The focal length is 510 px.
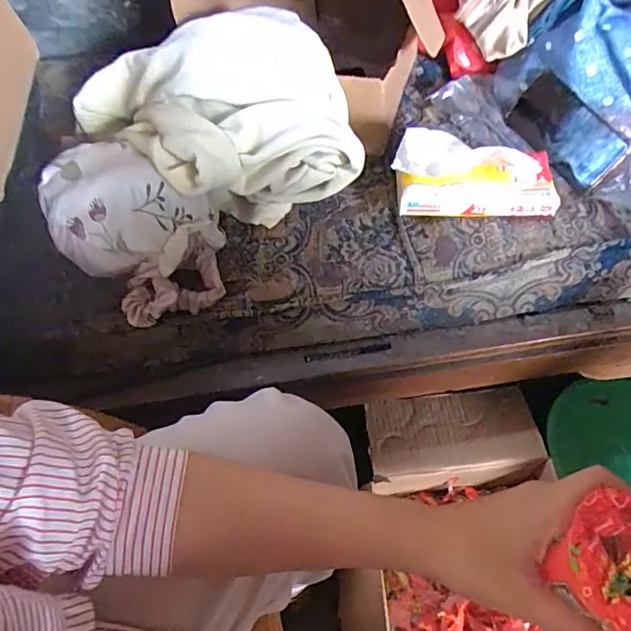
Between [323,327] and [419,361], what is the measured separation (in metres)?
0.112

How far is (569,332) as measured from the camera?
1.806 ft

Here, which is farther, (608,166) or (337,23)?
(337,23)

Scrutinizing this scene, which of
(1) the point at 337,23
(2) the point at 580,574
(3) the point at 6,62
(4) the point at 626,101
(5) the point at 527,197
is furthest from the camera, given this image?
(1) the point at 337,23

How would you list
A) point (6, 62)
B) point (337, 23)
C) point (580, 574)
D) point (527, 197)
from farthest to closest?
point (337, 23), point (527, 197), point (6, 62), point (580, 574)

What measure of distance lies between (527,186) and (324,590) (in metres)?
0.562

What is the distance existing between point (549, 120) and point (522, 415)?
0.411 meters

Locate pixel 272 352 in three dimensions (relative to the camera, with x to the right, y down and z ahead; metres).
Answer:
(-0.046, 0.042, 0.562)

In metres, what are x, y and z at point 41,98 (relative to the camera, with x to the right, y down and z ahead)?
(-0.385, -0.305, 0.760)

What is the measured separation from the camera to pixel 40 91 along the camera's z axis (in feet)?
2.499

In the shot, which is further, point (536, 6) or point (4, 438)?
point (536, 6)

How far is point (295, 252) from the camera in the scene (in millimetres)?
575

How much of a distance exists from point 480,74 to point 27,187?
2.017 ft

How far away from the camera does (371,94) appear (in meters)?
0.597

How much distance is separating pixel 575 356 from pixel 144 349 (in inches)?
19.51

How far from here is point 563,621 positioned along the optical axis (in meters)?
0.247

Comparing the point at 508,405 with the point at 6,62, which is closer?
the point at 6,62

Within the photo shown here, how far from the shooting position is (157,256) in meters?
0.505

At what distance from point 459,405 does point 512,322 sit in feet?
0.602

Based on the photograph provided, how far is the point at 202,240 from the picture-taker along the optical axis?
0.530 metres

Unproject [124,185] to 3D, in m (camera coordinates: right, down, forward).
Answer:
(-0.179, -0.121, 0.500)

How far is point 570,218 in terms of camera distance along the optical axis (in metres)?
0.582

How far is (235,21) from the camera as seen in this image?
0.583 metres
